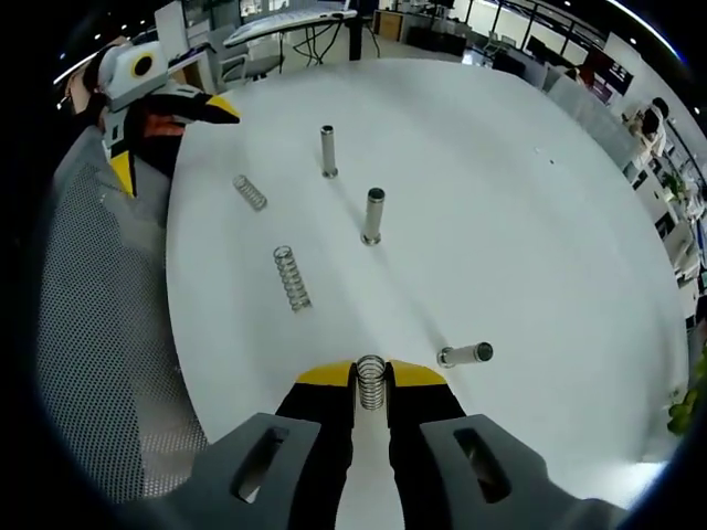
the point at x=366, y=241 range from camera (millimetres):
199
the point at x=526, y=152 camera depth (millimetres):
297
small spring pixel:
x=372, y=381
